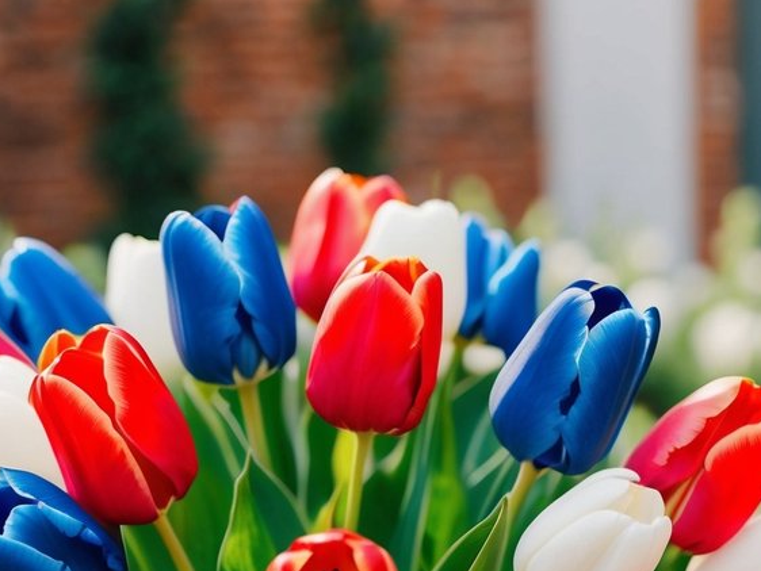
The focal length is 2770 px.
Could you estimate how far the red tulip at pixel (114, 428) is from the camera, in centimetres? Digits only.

85.8

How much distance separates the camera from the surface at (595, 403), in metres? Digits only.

0.870

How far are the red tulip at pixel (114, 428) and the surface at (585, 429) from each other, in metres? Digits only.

0.149

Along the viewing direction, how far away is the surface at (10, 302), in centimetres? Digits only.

96.9

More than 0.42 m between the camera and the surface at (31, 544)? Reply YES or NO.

YES.

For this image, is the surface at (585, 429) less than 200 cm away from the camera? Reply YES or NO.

YES.

